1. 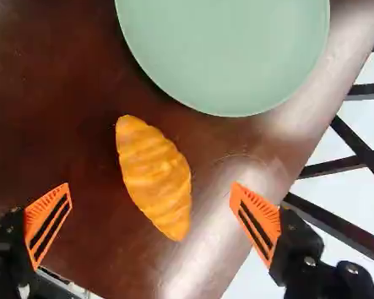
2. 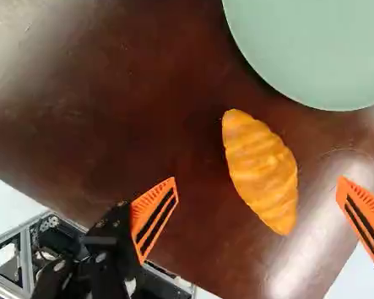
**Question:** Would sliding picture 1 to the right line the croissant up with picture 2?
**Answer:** yes

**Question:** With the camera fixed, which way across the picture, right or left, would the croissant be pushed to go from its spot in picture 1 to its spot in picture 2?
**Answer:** right

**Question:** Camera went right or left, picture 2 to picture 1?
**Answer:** right

